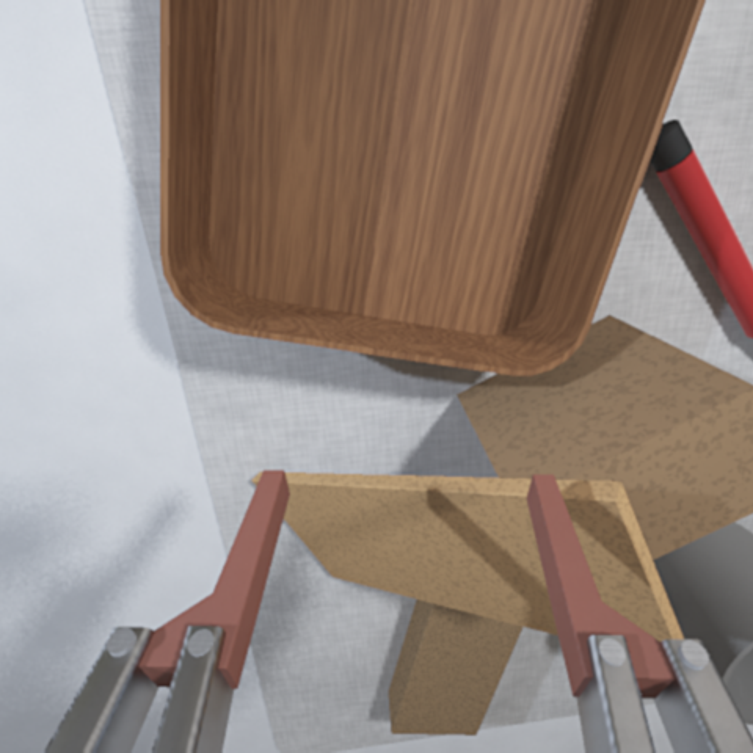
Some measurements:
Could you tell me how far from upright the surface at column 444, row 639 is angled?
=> 90°
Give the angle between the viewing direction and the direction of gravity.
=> 23°
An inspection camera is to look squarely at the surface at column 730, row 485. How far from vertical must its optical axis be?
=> 0°
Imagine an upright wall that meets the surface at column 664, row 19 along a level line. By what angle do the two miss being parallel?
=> 0°
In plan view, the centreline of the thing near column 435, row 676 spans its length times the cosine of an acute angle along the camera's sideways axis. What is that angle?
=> 79°
